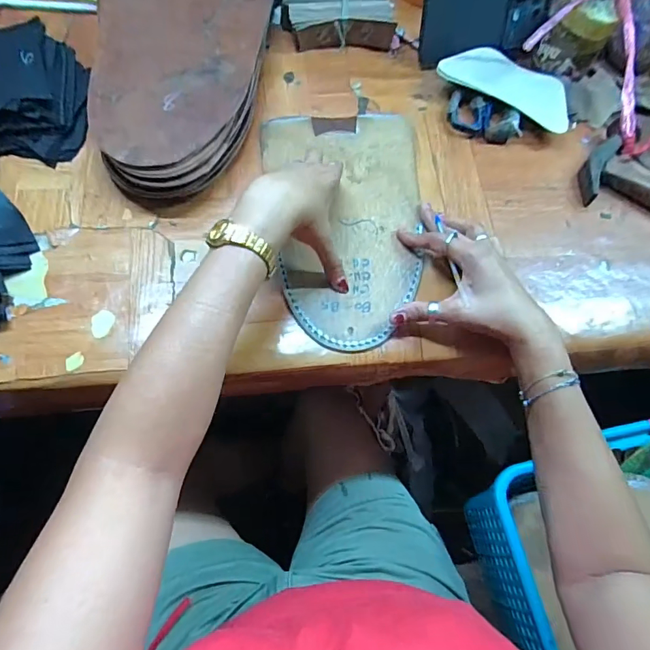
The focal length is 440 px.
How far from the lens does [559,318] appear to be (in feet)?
1.51

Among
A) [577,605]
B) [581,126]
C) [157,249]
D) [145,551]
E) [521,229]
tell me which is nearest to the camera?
[145,551]

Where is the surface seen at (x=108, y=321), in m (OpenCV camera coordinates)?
(-0.209, -0.003, 0.414)

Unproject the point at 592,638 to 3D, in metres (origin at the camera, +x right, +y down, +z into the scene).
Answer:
(0.195, 0.231, 0.317)

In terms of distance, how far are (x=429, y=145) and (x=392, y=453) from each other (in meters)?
0.41

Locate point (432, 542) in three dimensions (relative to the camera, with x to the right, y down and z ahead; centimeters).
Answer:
(12.6, 25.9, 51.1)

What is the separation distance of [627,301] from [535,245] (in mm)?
106

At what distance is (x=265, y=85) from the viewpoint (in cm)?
56.7

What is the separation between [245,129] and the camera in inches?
20.19

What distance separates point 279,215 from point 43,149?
32.3 centimetres

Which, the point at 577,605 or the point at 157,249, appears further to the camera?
the point at 157,249

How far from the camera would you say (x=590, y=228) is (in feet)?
1.68

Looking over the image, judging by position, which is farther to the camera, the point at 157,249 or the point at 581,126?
the point at 581,126

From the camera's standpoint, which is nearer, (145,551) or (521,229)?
(145,551)

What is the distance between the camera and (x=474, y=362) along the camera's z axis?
44.8 centimetres

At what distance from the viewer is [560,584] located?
0.37 meters

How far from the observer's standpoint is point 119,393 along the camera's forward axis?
29.8cm

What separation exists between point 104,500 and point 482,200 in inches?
18.53

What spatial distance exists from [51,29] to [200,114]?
0.903 feet

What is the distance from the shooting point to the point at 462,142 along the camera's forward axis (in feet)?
1.82

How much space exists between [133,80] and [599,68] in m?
0.56

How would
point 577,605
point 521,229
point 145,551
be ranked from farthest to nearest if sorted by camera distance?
point 521,229 → point 577,605 → point 145,551

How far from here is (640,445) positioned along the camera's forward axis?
528mm
